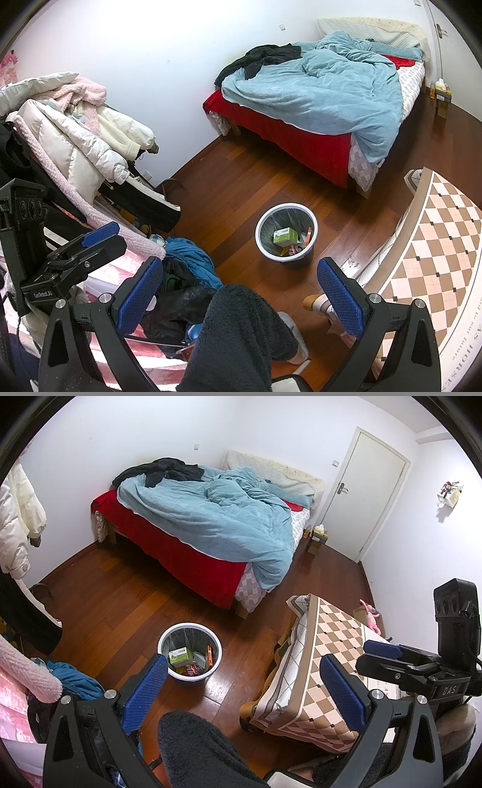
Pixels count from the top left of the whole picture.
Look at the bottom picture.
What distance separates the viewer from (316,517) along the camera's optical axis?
8.050 ft

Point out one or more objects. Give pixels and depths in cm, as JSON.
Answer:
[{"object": "white trash bin", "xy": [215, 654], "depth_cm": 70.8}, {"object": "closed door", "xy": [367, 492], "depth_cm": 187.6}, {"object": "checkered cloth", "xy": [317, 687], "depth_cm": 50.2}, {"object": "bed", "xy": [211, 522], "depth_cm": 80.8}, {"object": "green box", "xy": [179, 656], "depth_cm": 72.8}]

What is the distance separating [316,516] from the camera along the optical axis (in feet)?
8.050

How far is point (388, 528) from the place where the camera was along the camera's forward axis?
6.083 feet

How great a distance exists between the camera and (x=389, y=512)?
72.94 inches

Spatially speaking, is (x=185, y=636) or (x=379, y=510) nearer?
(x=185, y=636)

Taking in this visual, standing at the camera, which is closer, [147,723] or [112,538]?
[147,723]

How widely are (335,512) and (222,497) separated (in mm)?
2024

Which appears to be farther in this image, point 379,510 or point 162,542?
point 379,510

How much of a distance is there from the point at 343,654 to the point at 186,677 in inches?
23.37

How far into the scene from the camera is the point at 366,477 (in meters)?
1.741

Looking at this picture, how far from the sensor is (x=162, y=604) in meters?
1.088

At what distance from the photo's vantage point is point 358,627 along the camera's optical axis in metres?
0.762

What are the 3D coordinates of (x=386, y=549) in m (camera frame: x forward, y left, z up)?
(1.809, -1.859, 0.681)

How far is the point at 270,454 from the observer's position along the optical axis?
206.3cm

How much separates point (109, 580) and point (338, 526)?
9.644 ft

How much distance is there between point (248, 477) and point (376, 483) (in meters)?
1.956

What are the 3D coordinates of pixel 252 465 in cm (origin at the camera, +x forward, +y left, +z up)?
(219.3, -13.4, 201.3)
